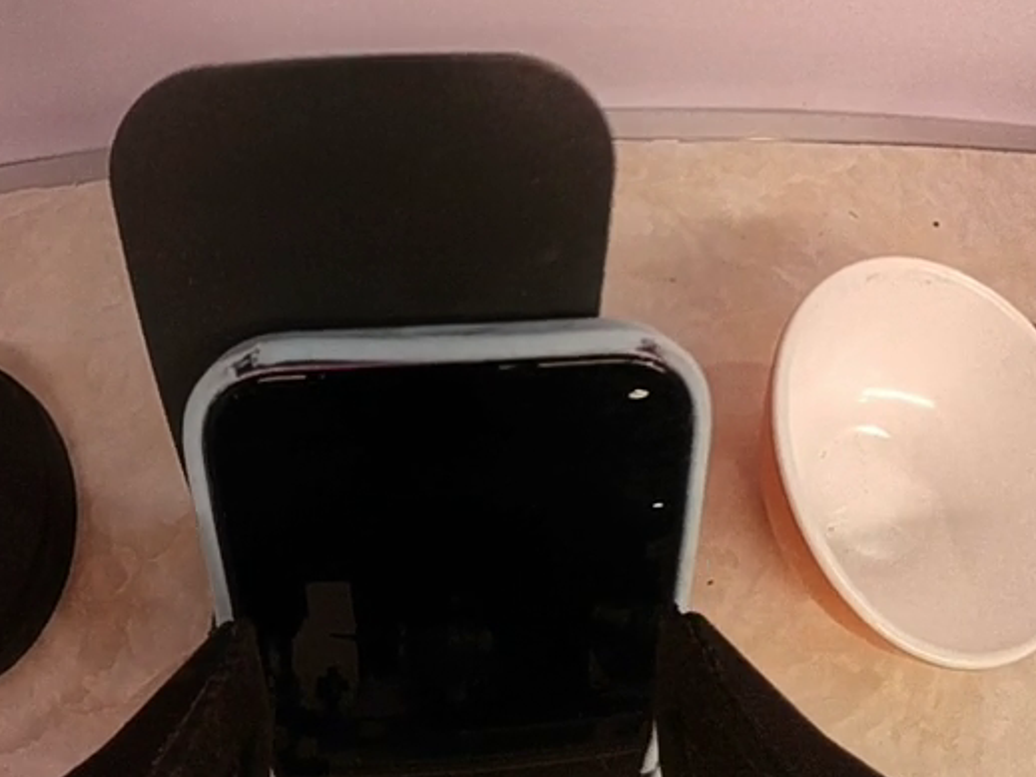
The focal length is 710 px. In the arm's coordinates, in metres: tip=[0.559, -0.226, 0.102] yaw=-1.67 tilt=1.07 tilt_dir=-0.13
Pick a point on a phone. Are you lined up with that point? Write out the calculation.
Phone: pixel (448, 514)
Where the gripper would land if lowered vertically: (460, 656)
Error right in the picture ≈ -0.003 m
Error up in the picture ≈ 0.018 m
Picture right, in the arm's axes = (cos(yaw), sin(yaw)) = (cos(-1.67), sin(-1.67)) = (-0.099, -0.995)
Picture up, in the arm's axes = (-sin(yaw), cos(yaw)) = (0.995, -0.099)
Move = error right × picture right + error up × picture up = -0.003 × (-0.099, -0.995) + 0.018 × (0.995, -0.099) = (0.018, 0.001) m
Target = tip + move = (0.559, -0.226) + (0.018, 0.001) = (0.577, -0.225) m
Length of the move = √(0.018² + 0.001²) = 0.018 m
Lined up (within 0.02 m)? 0.018 < 0.02, so yes
